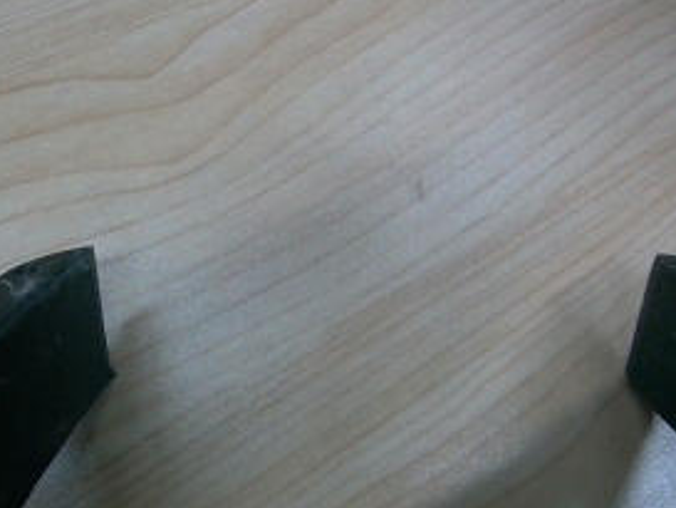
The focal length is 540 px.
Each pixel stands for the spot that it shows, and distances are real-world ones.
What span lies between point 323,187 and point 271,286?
0.95 inches

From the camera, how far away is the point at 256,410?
3.64 inches

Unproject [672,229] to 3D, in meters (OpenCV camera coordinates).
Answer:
(0.068, -0.005, 0.112)

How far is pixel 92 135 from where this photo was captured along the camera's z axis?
114mm

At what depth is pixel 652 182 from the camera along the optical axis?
0.382 ft

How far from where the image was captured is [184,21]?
0.129 m

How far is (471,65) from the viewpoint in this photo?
0.126m

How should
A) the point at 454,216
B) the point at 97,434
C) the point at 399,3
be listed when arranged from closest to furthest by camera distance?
1. the point at 97,434
2. the point at 454,216
3. the point at 399,3

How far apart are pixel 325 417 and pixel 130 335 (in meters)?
0.038

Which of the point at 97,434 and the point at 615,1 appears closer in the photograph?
the point at 97,434

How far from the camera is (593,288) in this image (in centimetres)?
10.6

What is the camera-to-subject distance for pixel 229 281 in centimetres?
10.2

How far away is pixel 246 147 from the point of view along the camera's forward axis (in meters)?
0.114

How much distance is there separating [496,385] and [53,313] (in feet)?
0.240

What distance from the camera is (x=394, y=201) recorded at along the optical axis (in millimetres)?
111

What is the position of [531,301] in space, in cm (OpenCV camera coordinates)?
(3.7, 0.9, 10.4)

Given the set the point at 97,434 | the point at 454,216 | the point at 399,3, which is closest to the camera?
the point at 97,434

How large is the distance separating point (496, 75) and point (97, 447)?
113 mm

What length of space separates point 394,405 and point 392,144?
0.055m

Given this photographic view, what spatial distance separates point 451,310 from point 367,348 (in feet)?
0.058

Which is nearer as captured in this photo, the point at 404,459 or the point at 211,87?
the point at 404,459

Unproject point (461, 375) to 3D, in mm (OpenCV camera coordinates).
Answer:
(22, 22, 97)
